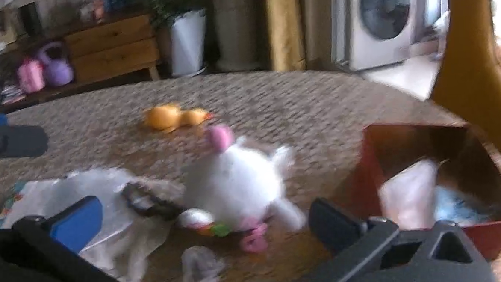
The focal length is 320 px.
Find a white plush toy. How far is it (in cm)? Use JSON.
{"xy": [234, 188], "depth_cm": 30.0}
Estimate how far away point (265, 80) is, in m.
0.664
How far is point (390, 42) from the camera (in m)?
1.767
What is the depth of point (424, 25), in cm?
189.9
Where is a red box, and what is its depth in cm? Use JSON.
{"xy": [391, 149], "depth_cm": 37.4}
